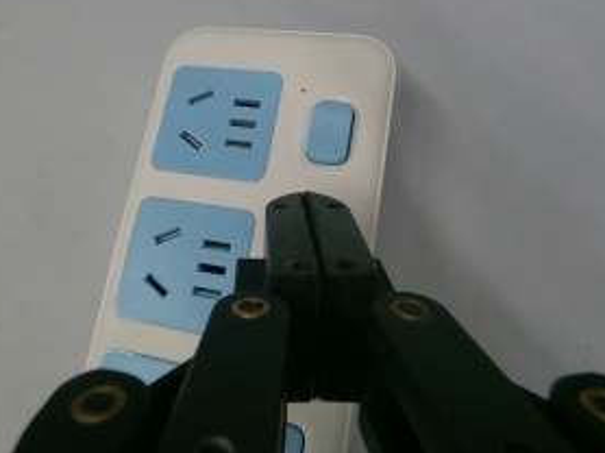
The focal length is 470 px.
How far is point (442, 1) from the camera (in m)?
0.164
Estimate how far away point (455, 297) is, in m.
0.139
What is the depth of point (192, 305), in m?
0.123
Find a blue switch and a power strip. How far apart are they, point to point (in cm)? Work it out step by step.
Blue switch: pixel (331, 131), depth ≈ 12.8 cm
Power strip: pixel (229, 229), depth ≈ 12.7 cm
Offset in the image plane ≈ 3.8 cm
Depth offset = 12.8 − 12.7 = 0.1 cm
Distance = √(offset in the image plane² + depth offset²) = √(3.8² + 0.1²) = 3.8 cm
